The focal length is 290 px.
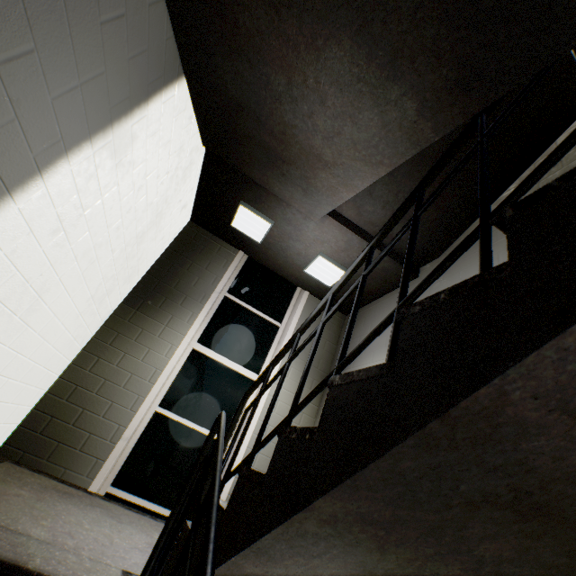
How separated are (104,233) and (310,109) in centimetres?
178

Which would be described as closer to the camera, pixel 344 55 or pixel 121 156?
pixel 344 55

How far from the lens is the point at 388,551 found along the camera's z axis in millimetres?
834

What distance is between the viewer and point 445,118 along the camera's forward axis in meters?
1.23

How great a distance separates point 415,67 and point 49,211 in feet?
6.23

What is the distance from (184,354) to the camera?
3.82m

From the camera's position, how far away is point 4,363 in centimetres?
199

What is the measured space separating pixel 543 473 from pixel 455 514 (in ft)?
0.76

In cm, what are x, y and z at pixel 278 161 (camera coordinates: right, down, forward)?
(-8, -109, 249)

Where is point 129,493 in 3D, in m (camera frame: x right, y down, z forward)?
(-1.69, 2.18, 3.06)

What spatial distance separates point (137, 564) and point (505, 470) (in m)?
2.26

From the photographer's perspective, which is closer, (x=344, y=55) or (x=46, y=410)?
(x=344, y=55)

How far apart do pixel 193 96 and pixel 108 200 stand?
105 cm

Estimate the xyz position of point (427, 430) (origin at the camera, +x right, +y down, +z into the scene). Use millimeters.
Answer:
(283, 288, 582)

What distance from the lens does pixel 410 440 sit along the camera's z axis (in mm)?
601

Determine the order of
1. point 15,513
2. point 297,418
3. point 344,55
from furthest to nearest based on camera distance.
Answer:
point 297,418
point 15,513
point 344,55

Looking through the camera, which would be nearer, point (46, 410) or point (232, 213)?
point (46, 410)

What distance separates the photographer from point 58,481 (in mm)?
2645

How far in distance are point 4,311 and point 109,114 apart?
1.29 metres

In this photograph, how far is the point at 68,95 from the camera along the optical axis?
128cm

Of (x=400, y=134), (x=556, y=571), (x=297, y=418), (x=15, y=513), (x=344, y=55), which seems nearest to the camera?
(x=556, y=571)

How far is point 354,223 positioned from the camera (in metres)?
3.56

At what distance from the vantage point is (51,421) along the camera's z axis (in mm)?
2904
